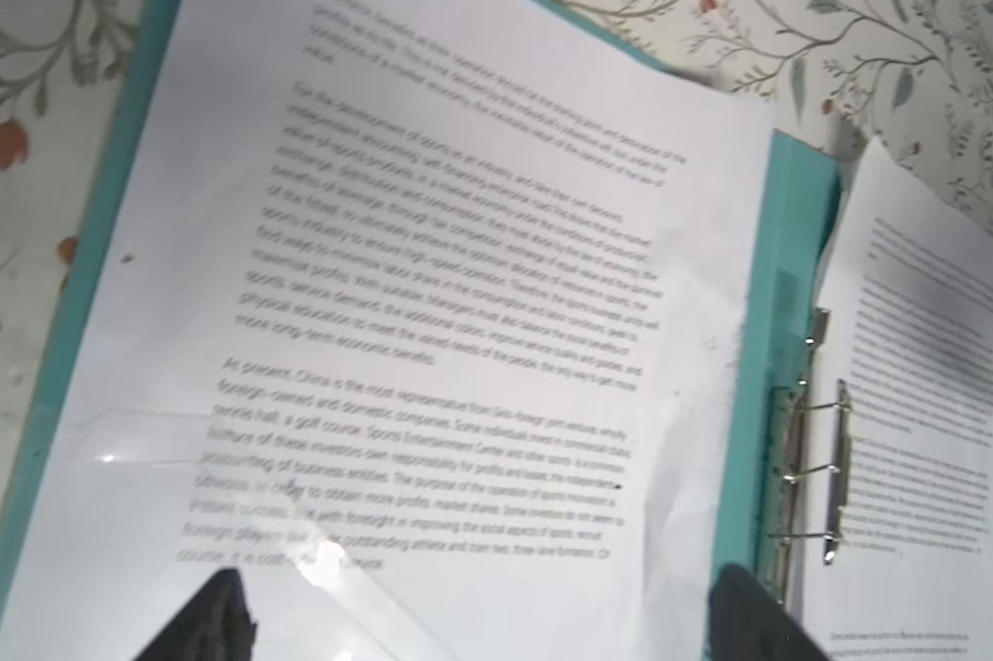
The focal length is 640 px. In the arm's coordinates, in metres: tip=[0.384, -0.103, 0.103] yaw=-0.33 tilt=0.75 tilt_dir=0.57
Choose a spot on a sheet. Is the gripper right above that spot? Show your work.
Sheet: pixel (403, 388)
Going straight down, the gripper lands at: (301, 473)
Gap right in the picture ≈ 0.029 m
Gap up in the picture ≈ 0.020 m
Picture right, in the arm's axes = (cos(yaw), sin(yaw)) = (cos(-0.33), sin(-0.33)) = (0.946, -0.324)
Picture up, in the arm's axes = (-sin(yaw), cos(yaw)) = (0.324, 0.946)
Move = gap right × picture right + gap up × picture up = 0.029 × (0.946, -0.324) + 0.020 × (0.324, 0.946) = (0.034, 0.010) m
Target = tip + move = (0.384, -0.103) + (0.034, 0.010) = (0.418, -0.093) m
Distance to move = √(0.034² + 0.010²) = 0.035 m
Lined up (within 0.02 m)? 0.035 ≥ 0.02, so no
